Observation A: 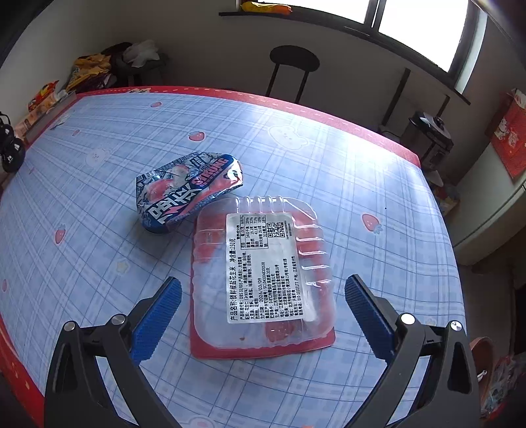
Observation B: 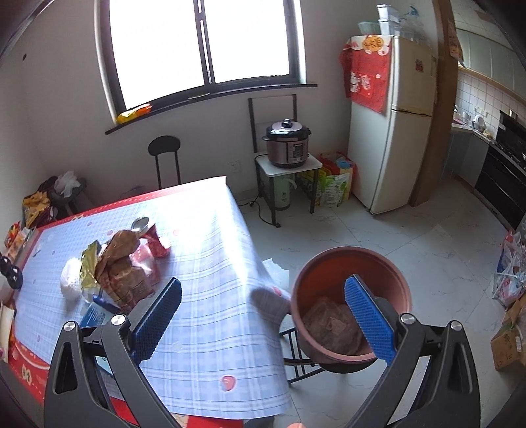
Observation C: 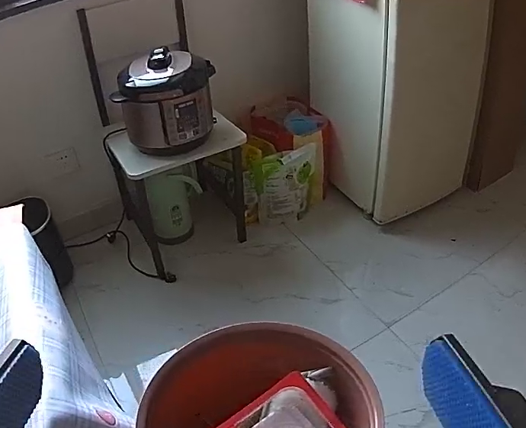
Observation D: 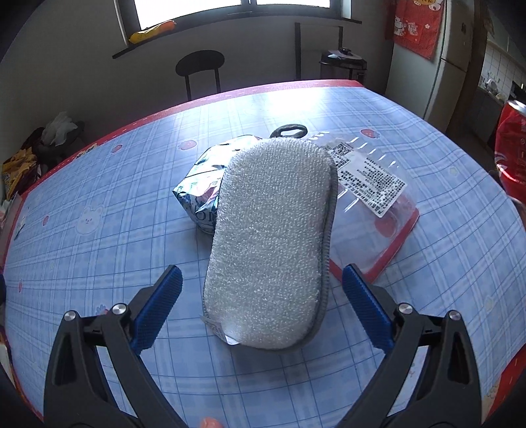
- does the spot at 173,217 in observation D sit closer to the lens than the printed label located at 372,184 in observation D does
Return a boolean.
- false
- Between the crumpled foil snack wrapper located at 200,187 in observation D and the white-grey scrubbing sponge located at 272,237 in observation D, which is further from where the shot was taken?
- the crumpled foil snack wrapper
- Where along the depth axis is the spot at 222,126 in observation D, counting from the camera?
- 28.9 cm
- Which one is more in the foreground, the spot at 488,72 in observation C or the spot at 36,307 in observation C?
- the spot at 36,307 in observation C
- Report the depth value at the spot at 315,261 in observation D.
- 11.0 cm
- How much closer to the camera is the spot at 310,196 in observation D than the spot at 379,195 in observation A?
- 12.1 cm
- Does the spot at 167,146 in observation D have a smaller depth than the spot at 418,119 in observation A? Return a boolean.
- true
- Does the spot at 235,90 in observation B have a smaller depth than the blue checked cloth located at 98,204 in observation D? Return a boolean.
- false
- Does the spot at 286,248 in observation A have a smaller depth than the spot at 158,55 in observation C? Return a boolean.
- true
